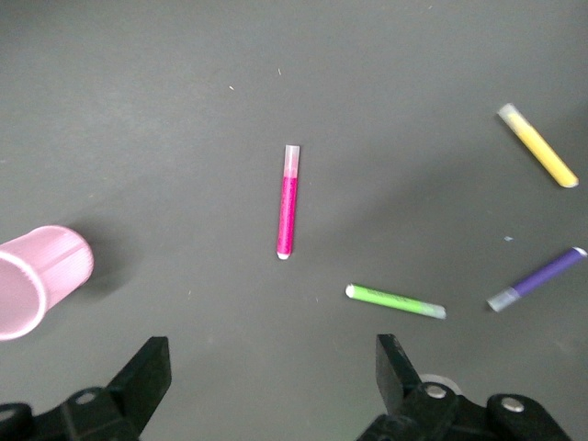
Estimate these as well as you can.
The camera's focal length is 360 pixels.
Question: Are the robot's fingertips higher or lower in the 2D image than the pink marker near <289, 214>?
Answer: In the 2D image, the robot's fingertips appear lower than the pink marker near <289, 214>.

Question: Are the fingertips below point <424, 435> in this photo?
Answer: No.

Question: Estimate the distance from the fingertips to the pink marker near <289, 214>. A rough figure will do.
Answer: About 26 centimeters straight-line.

